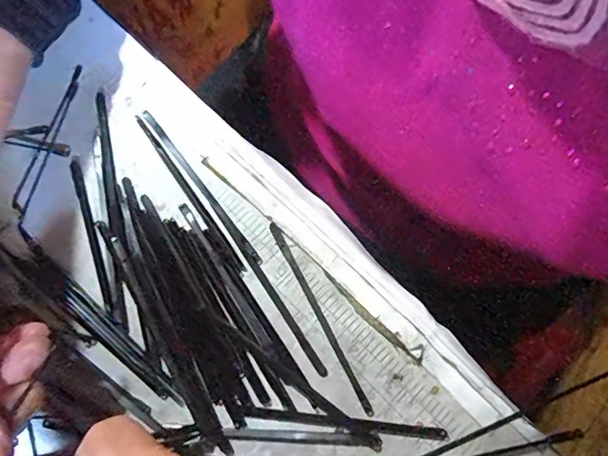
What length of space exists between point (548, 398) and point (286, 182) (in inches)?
6.41

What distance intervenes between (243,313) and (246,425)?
0.165 feet

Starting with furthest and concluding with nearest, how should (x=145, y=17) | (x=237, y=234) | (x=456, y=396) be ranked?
1. (x=145, y=17)
2. (x=237, y=234)
3. (x=456, y=396)

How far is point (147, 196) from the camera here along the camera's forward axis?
25.5 cm

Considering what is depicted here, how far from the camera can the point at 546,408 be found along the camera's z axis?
22.8 centimetres

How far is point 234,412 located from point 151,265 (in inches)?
3.15

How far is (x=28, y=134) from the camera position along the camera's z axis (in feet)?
0.867

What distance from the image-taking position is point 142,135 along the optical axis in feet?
0.865

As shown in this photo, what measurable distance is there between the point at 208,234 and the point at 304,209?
4.9 centimetres

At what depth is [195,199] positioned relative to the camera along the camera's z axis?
254 millimetres

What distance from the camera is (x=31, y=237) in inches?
9.99

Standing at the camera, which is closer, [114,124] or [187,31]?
[114,124]

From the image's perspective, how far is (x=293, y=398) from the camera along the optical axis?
9.10 inches

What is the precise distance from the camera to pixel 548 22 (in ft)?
0.597

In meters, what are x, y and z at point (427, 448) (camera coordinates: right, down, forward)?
(0.056, 0.099, 0.223)

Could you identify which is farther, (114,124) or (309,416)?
(114,124)

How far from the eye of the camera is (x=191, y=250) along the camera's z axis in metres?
0.248

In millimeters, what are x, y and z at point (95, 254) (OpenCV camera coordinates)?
(-102, 13, 248)

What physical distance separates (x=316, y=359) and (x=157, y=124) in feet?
0.479

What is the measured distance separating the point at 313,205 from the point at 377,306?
6.0cm

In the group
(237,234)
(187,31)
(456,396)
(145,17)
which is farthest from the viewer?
(187,31)

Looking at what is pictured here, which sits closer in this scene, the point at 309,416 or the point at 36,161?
the point at 309,416

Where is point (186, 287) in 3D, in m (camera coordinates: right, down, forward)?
(-0.057, 0.029, 0.243)
